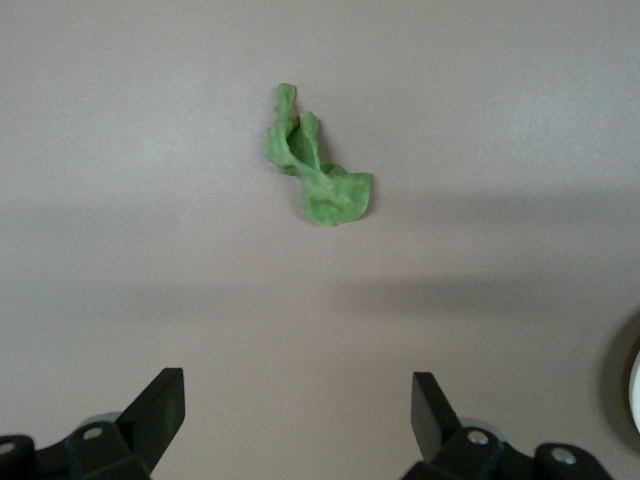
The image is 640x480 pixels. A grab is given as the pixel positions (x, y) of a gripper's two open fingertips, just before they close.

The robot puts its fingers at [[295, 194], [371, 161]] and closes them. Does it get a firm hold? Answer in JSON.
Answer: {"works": false, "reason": "slips"}

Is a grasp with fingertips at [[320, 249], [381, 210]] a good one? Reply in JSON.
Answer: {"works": false, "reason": "slips"}

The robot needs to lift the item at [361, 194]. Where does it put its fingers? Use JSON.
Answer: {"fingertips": [[281, 190], [340, 135]]}

